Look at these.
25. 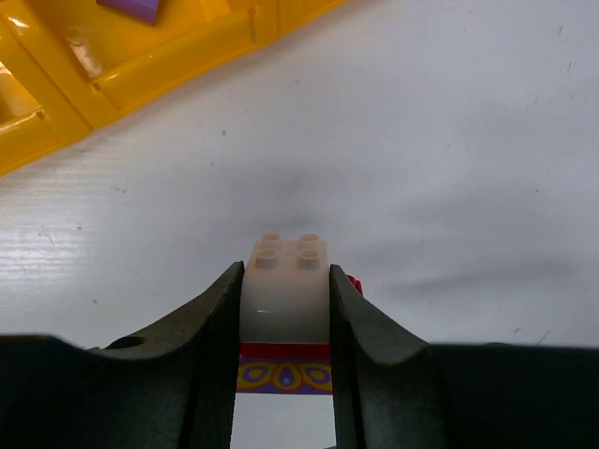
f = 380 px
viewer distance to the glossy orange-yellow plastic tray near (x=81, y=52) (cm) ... 21.9
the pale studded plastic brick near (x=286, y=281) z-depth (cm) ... 13.3
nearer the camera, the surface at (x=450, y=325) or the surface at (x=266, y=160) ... surface at (x=266, y=160)
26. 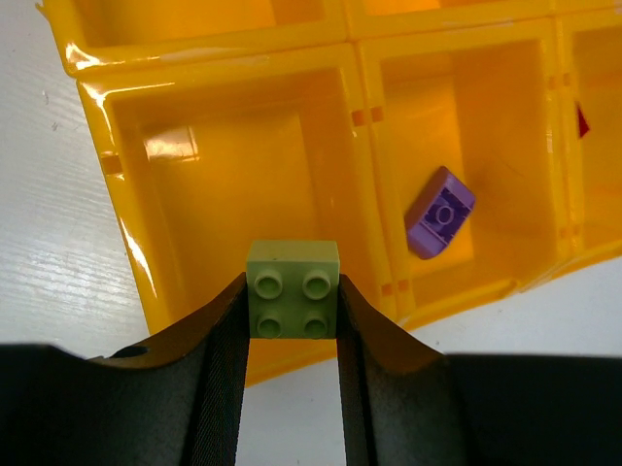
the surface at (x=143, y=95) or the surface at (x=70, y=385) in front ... surface at (x=70, y=385)
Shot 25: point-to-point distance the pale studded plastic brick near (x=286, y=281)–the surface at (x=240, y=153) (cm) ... 15.6
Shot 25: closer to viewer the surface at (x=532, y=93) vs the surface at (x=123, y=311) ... surface at (x=123, y=311)
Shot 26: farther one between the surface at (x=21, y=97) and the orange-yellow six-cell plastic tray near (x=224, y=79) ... surface at (x=21, y=97)
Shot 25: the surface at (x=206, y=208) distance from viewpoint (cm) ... 26.8
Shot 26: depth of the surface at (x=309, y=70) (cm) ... 17.2
